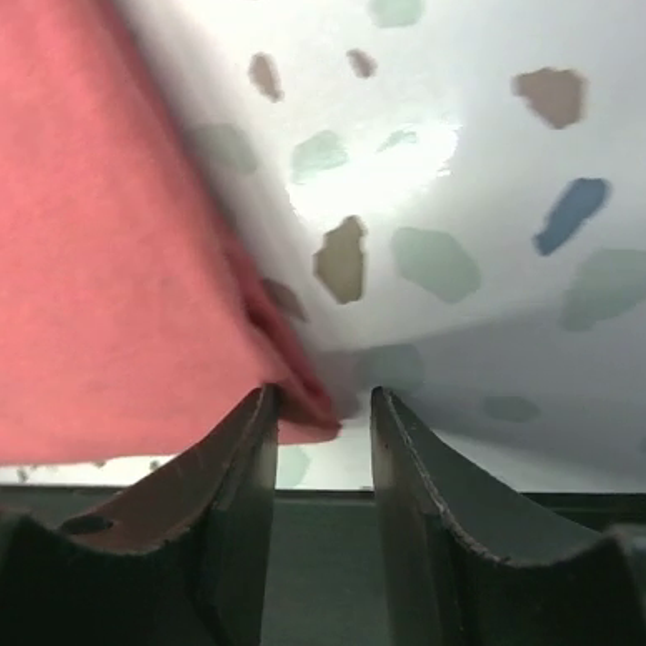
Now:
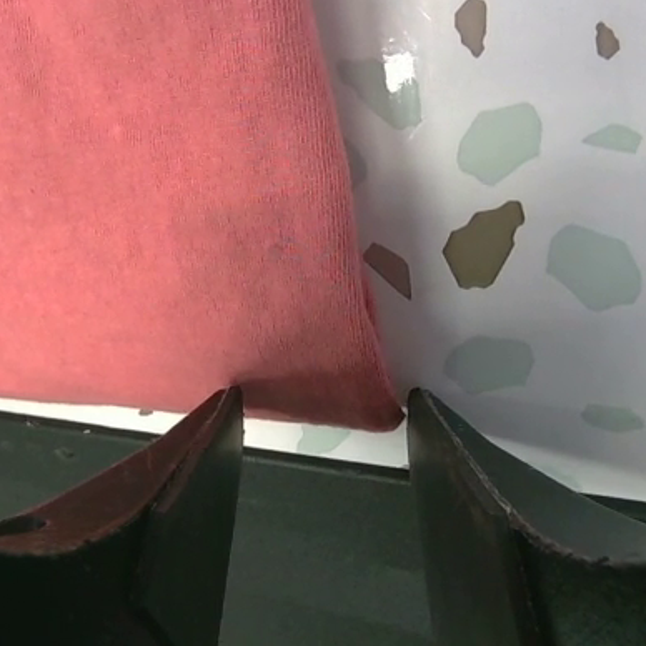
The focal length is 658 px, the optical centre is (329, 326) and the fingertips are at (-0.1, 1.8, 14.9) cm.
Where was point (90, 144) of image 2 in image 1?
[26, 227]
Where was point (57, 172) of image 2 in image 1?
[13, 255]
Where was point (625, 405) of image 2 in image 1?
[516, 393]
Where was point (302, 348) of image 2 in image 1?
[218, 368]
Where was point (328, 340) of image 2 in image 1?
[232, 357]
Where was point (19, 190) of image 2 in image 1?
out of view
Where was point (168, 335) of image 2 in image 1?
[122, 378]
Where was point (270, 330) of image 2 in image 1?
[189, 356]
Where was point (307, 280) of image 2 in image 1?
[194, 305]
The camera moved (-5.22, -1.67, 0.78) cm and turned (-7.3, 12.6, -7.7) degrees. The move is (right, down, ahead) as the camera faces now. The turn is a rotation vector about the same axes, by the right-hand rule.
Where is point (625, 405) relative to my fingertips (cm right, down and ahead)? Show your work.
Same point in image 1: (516, 393)
Lens distortion: small
Corrected for the turn = (516, 393) rotated by (7.3, -12.6, 7.7) degrees = (361, 322)
Shift in x = 361 − 625 = -264 px
Pixels from centre = 361 − 329 = 32 px
Depth = (focal length × move right − pixels from centre × move ahead) ÷ shift = (658 × (-5.22) − 32 × 0.78) ÷ (-264) = (-3434.76 − 24.96) ÷ (-264) = -3459.72 ÷ (-264) = 13.1 cm
Right of the camera = (x − centre x) × depth ÷ focal length = (625 − 329) × 13.1 ÷ 658 = 5.9 cm
Down from the camera = (y − centre y) × depth ÷ focal length = (405 − 326) × 13.1 ÷ 658 = 1.6 cm
From the fingertips = (right, down, depth) − fingertips = (5.9, 1.6, 13.1) − (-0.1, 1.8, 14.9) = (6.0, -0.2, -1.8) cm
Would closing now pinch that exact spot? no
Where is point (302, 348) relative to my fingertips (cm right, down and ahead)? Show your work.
Same point in image 1: (218, 368)
Lens distortion: small
Corrected for the turn = (218, 368) rotated by (7.3, -12.6, 7.7) degrees = (62, 257)
Shift in x = 62 − 302 = -240 px
Pixels from centre = 62 − 329 = -267 px
Depth = (focal length × move right − pixels from centre × move ahead) ÷ shift = (658 × (-5.22) − (-267) × 0.78) ÷ (-240) = (-3434.76 − (-208.26)) ÷ (-240) = -3226.5 ÷ (-240) = 13.4 cm
Right of the camera = (x − centre x) × depth ÷ focal length = (302 − 329) × 13.4 ÷ 658 = -0.5 cm
Down from the camera = (y − centre y) × depth ÷ focal length = (348 − 326) × 13.4 ÷ 658 = 0.4 cm
From the fingertips = (right, down, depth) − fingertips = (-0.5, 0.4, 13.4) − (-0.1, 1.8, 14.9) = (-0.4, -1.4, -1.5) cm
Would closing now pinch that exact spot? no
